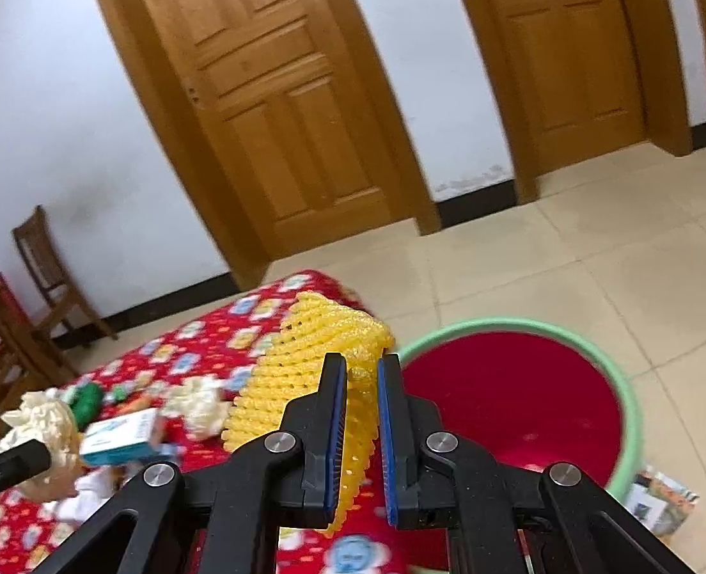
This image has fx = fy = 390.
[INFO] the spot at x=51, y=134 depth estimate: 1439 millimeters
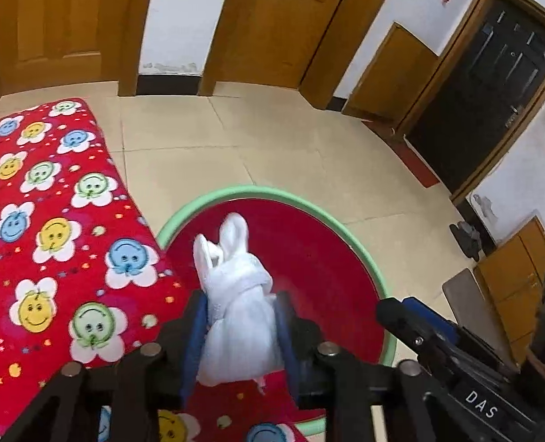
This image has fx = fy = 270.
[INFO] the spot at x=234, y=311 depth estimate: 104 millimeters
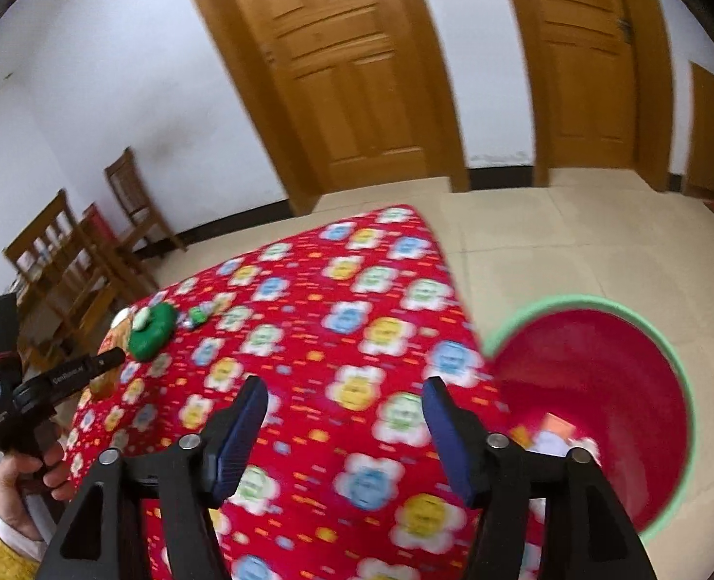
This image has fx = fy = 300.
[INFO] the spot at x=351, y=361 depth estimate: 233 millimeters
